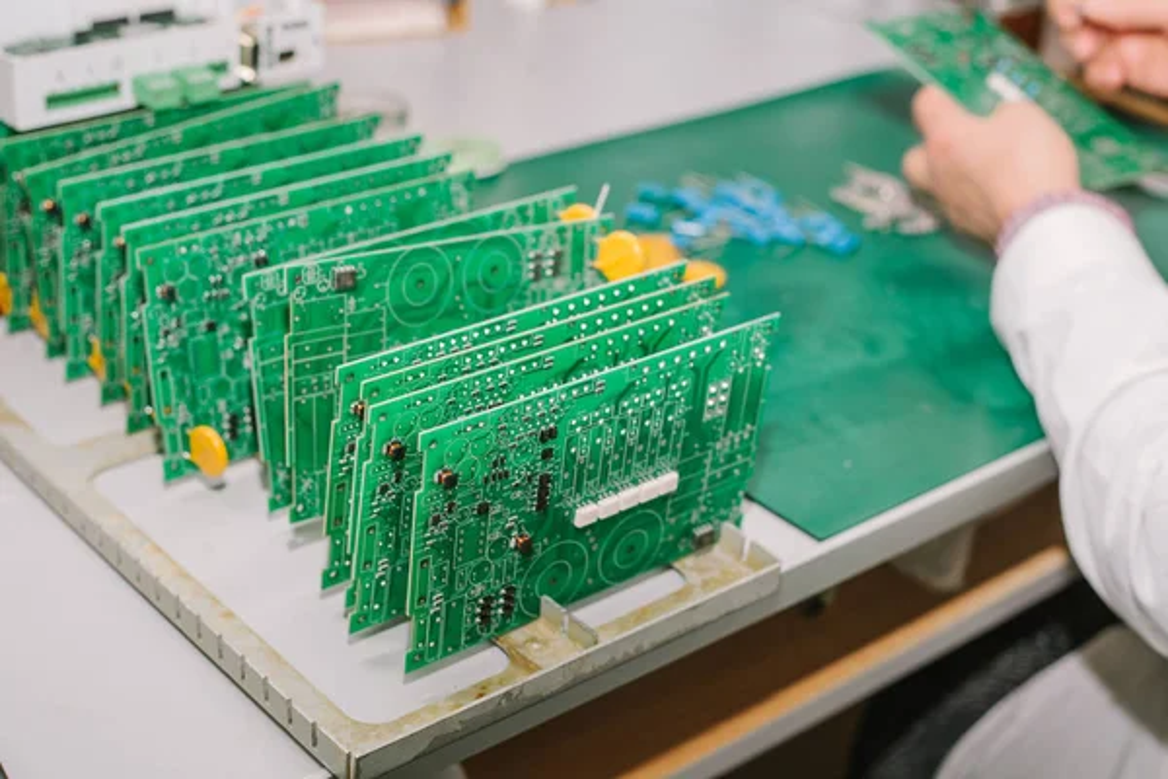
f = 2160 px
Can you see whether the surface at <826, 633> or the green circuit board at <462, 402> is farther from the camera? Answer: the surface at <826, 633>
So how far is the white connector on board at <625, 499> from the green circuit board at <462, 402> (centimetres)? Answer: 6.8 centimetres
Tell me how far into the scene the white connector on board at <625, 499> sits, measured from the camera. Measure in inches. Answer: 28.3 inches
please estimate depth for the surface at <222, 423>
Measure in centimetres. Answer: 76.7 centimetres
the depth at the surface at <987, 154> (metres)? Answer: 0.891 metres
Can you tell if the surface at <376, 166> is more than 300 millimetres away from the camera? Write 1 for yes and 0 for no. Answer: 1
